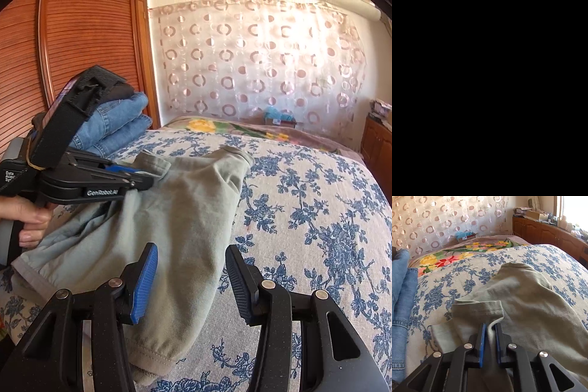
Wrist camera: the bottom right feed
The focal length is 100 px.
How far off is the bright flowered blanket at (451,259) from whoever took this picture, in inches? 34.2 in.
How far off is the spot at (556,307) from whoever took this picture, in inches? 4.7 in.
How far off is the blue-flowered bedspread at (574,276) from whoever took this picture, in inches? 7.9 in.
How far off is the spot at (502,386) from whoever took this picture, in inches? 2.6 in.
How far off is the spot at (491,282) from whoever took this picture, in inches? 7.3 in.
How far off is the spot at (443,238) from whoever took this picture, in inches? 58.9 in.
